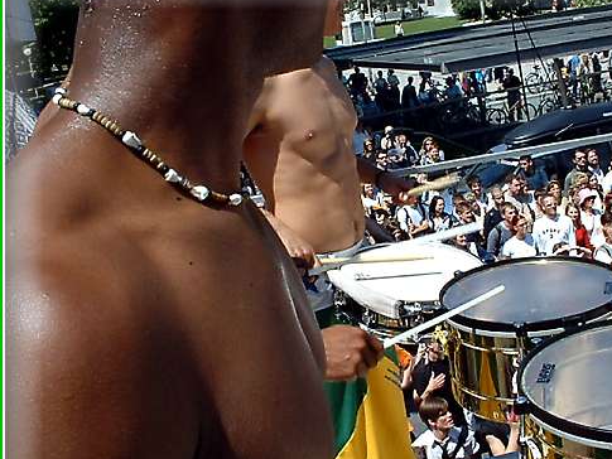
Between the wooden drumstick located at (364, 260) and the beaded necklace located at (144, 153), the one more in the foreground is the beaded necklace.
